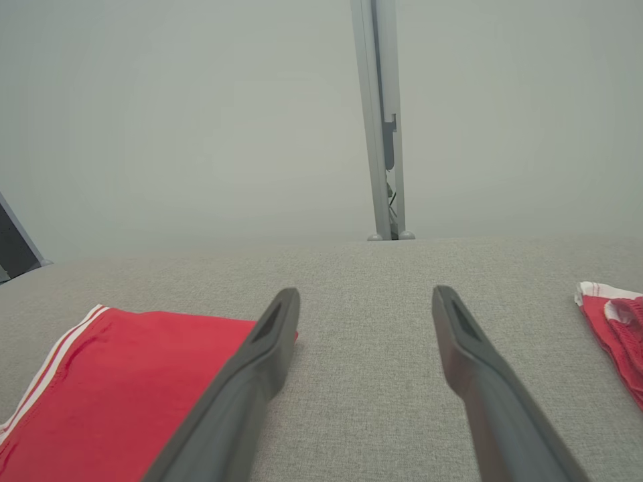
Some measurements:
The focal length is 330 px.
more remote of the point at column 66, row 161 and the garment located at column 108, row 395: the point at column 66, row 161
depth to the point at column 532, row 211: 27 inches
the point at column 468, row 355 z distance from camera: 3 inches
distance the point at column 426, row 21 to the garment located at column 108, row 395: 28 inches
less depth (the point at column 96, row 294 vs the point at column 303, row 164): the point at column 96, row 294
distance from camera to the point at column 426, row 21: 23 inches
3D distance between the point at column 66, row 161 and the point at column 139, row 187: 7 inches
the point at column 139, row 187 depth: 34 inches
